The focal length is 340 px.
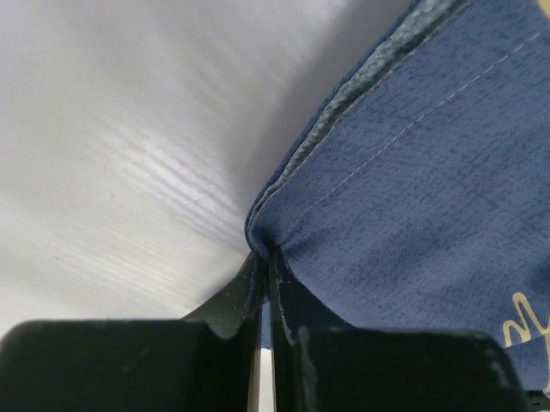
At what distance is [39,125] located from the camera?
105mm

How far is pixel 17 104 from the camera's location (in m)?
0.100

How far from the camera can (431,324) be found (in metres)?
0.171

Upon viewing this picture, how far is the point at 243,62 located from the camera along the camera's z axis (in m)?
0.094

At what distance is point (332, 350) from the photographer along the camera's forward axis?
0.032 metres

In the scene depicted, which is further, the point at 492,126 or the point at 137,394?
the point at 492,126

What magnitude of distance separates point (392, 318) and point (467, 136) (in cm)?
9.6

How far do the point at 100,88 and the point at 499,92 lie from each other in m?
0.121

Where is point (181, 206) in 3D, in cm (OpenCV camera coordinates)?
(-3.5, -0.1, 12.7)

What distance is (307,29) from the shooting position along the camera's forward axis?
0.293 ft

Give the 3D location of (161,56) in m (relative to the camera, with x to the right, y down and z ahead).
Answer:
(-0.032, -0.042, 0.093)

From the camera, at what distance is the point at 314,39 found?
9.1 centimetres

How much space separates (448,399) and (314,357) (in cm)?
1.2

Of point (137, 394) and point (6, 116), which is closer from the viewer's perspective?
point (137, 394)

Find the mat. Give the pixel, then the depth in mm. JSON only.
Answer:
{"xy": [412, 172], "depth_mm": 119}

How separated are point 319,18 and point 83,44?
0.064 m

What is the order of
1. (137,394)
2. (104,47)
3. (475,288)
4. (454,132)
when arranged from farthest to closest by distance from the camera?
(475,288) → (454,132) → (104,47) → (137,394)

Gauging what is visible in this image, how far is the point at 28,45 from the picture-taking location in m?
0.090
